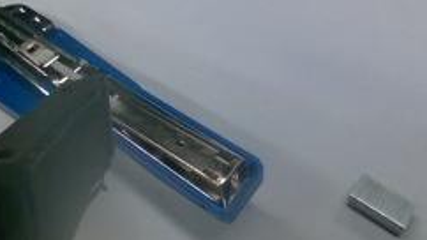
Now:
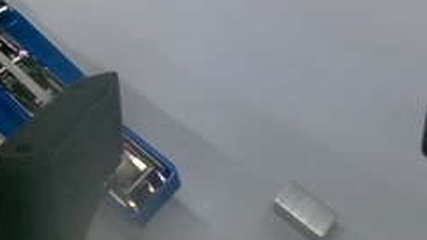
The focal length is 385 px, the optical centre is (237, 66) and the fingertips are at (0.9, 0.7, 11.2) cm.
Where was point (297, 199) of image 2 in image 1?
[373, 192]
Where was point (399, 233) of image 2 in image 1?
out of view
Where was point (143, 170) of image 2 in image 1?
[232, 163]
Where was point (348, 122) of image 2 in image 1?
[406, 118]
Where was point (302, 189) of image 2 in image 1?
[376, 182]
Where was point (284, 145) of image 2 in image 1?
[348, 143]
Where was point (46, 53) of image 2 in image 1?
[100, 64]
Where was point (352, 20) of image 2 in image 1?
[389, 25]
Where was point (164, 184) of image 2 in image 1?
[249, 179]
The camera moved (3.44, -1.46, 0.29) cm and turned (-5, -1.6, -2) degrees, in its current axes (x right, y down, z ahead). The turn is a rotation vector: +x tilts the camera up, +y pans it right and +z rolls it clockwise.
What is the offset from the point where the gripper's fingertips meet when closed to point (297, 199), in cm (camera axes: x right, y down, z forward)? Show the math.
Match in image 1: (373, 192)
Lens distortion: small
With the camera's turn undone = (373, 192) rotated by (5, 1.6, 2) degrees = (378, 162)
Shift in x = 378 - 297 = 81 px
Pixels from centre = 378 - 237 = 141 px
Depth = (focal length · move right - pixels from centre · move ahead) / shift = (385 · 3.44 - 141 · 0.29) / 81 = (1324.4 - 40.89) / 81 = 1283.51 / 81 = 15.8 cm
Right of the camera = (x - centre x) · depth / focal length = (297 - 237) · 15.8 / 385 = 2.5 cm
Down from the camera = (y - centre y) · depth / focal length = (199 - 66) · 15.8 / 385 = 5.5 cm
Offset = (right, down, depth) - fingertips = (2.5, 5.5, 15.8) - (0.9, 0.7, 11.2) = (1.6, 4.8, 4.6) cm
Between the fingers? no
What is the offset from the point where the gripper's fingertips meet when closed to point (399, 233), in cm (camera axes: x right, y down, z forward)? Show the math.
Match in image 1: out of view, so can't triangulate
Estimated depth ≈ 15.5 cm
Right of the camera = (x - centre x) · depth / focal length = (399 - 237) · 15.5 / 385 = 6.5 cm
Down from the camera = (y - centre y) · depth / focal length = (233 - 66) · 15.5 / 385 = 6.7 cm
Offset = (right, down, depth) - fingertips = (6.5, 6.7, 15.5) - (0.9, 0.7, 11.2) = (5.6, 6.0, 4.3) cm
Between the fingers? no
